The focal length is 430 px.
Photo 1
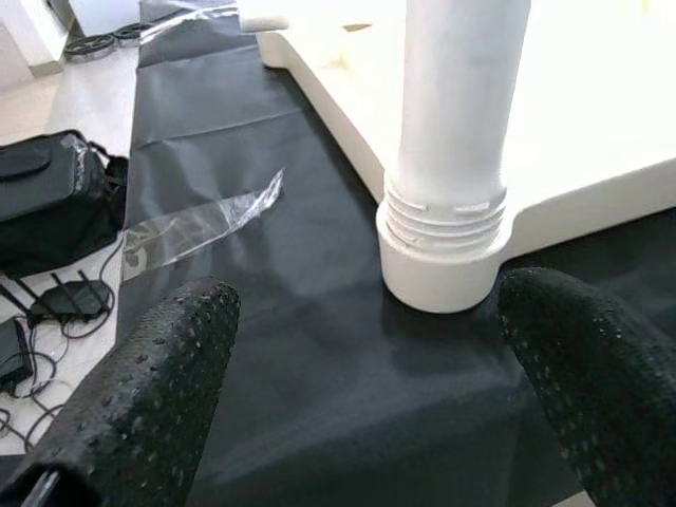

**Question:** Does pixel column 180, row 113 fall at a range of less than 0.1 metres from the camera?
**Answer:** no

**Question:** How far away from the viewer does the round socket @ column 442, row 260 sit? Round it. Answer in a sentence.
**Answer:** The camera is 0.17 metres from the round socket @ column 442, row 260.

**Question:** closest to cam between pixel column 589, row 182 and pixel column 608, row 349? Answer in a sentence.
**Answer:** I'd say pixel column 608, row 349.

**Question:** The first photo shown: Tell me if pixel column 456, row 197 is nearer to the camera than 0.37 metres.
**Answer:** yes

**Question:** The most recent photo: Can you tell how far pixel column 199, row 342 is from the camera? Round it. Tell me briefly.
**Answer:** Approximately 0.08 metres.

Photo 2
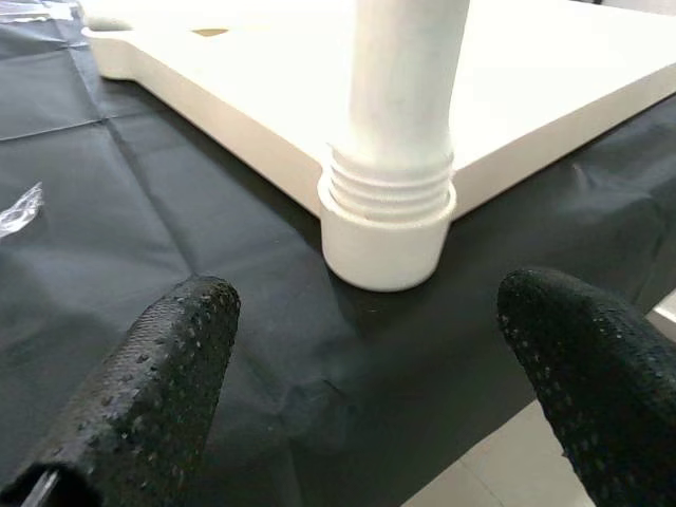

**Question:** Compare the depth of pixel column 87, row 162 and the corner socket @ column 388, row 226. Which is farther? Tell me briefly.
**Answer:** Pixel column 87, row 162, by depth.

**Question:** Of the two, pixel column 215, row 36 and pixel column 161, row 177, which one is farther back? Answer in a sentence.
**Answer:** It's pixel column 215, row 36.

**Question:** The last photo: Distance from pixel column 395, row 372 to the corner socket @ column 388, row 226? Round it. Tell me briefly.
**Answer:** roughly 0.05 metres

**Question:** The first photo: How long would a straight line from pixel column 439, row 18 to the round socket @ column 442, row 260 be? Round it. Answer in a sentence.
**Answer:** I get 0.09 metres.

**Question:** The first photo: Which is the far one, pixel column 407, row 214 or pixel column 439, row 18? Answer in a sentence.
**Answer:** The more distant is pixel column 407, row 214.

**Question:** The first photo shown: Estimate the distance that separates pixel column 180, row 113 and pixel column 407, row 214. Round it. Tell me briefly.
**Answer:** Just about 0.28 metres.

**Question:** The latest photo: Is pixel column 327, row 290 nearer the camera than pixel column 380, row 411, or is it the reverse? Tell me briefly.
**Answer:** Should be pixel column 380, row 411.

